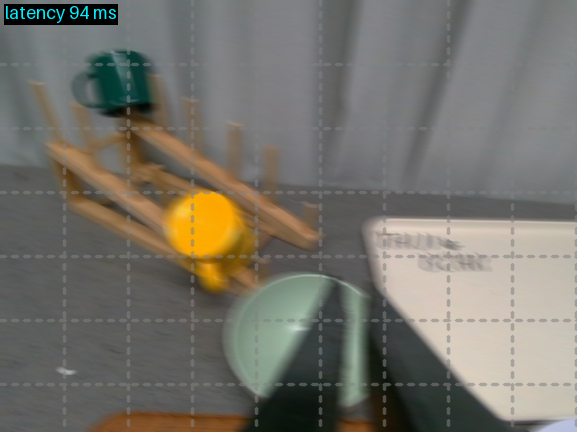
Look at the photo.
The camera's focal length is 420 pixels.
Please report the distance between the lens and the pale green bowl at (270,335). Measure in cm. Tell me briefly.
39.4 centimeters, roughly.

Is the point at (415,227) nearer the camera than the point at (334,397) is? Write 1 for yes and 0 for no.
0

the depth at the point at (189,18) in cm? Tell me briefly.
Roughly 53.2 centimeters from the viewpoint.

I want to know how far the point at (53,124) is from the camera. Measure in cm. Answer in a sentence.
The depth is 48.6 centimeters.

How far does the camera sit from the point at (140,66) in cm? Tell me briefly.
Roughly 55.0 centimeters from the viewpoint.

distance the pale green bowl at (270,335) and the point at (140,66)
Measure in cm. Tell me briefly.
Approximately 38.4 centimeters.

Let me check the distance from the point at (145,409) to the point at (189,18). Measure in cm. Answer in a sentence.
It comes to 44.5 centimeters.

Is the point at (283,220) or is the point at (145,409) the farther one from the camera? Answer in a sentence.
The point at (283,220) is the farther one.

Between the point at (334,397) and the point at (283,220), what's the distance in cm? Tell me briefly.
Best guess: 45.5 centimeters.

